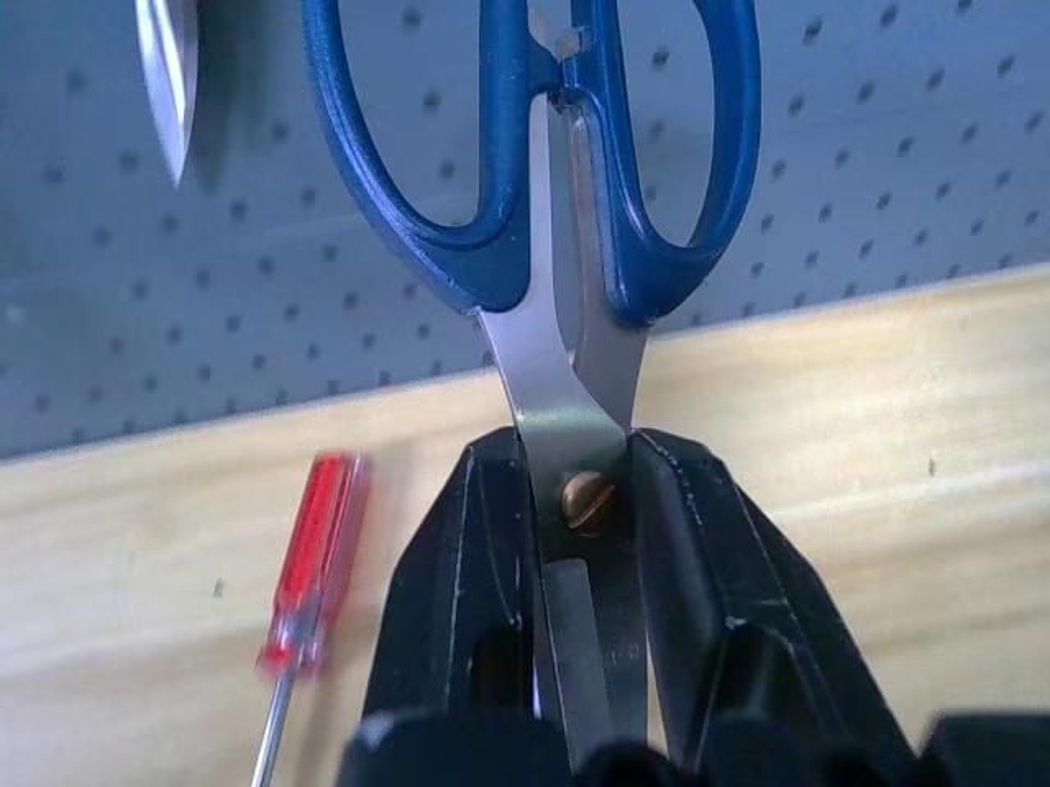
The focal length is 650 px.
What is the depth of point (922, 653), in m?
0.20
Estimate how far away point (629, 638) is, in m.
0.10
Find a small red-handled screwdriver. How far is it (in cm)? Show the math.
Location: (314, 566)
Opposite edges: (273, 612), (330, 627)
Size in pixels = sqrt((330 - 273)**2 + (627 - 612)**2) = 59 px
Real size ~ 2.1 cm
Depth = focal length * real size / size in pixels = 650 * 2.1 / 59 = 23.1 cm
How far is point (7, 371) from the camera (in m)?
0.27
